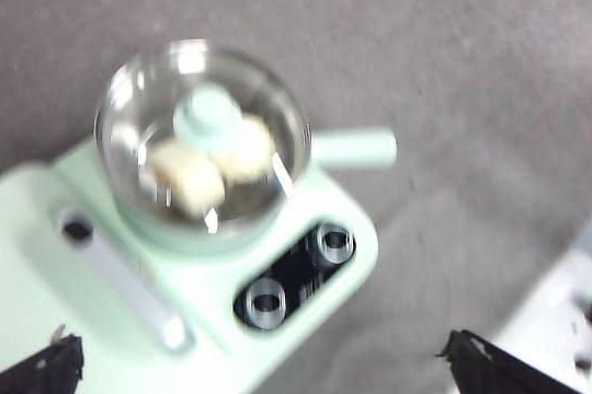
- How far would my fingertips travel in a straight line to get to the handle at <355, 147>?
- 12.5 inches.
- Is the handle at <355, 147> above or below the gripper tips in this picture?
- Above.
